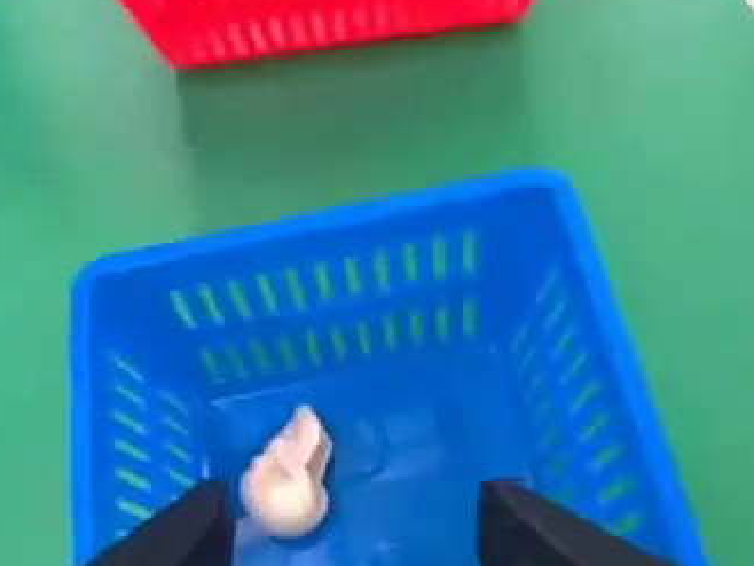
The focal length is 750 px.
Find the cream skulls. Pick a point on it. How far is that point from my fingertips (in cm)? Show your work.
Where the fingertips would meet: pixel (356, 516), depth ≈ 11.0 cm
Cream skulls: pixel (285, 477), depth ≈ 17.9 cm
Ahead = object depth - fingertip depth = 17.9 - 11.0 = 6.9 cm
Right of the fingertips ≈ -1.1 cm
Down from the fingertips ≈ 0.3 cm
Straight-line distance = sqrt(ahead^2 + right^2 + down^2) = sqrt(6.9^2 + (-1.1)^2 + 0.3^2) = 7.0 cm
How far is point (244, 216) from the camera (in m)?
0.23
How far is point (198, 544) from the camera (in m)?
0.08
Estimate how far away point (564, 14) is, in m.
0.24
